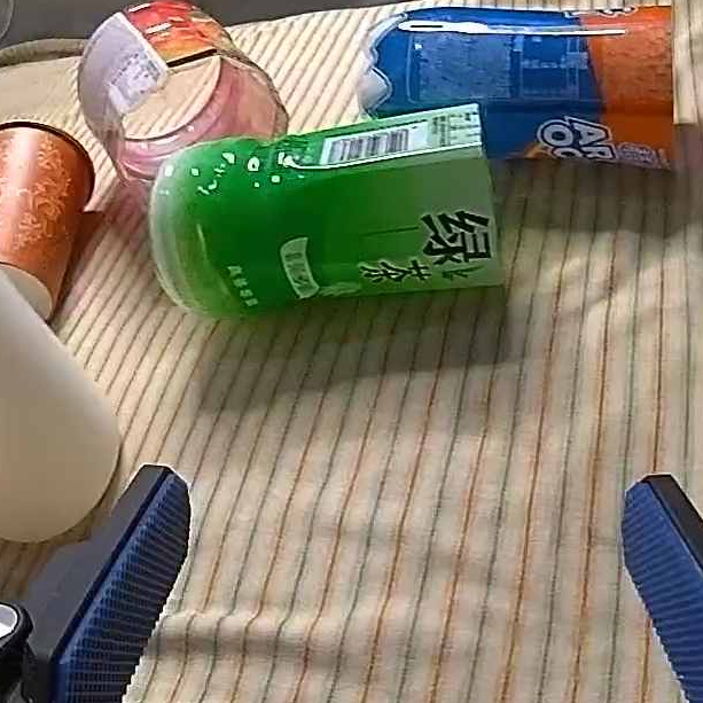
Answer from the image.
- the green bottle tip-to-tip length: 113 mm.
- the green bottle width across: 57 mm.
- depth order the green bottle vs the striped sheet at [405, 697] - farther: The green bottle.
